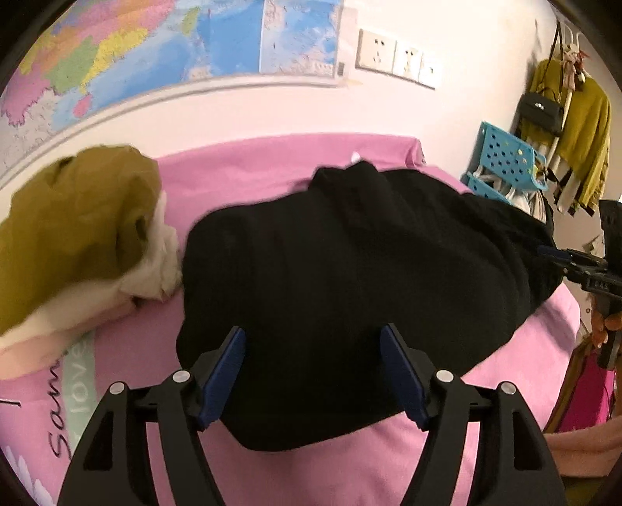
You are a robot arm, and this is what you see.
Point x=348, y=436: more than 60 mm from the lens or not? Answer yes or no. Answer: Yes.
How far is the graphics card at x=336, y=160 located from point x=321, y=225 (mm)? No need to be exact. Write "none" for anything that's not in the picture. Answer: none
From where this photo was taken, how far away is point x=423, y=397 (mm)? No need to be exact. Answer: About 64 mm.
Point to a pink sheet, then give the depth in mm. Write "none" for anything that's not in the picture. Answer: x=136, y=350, 143 mm
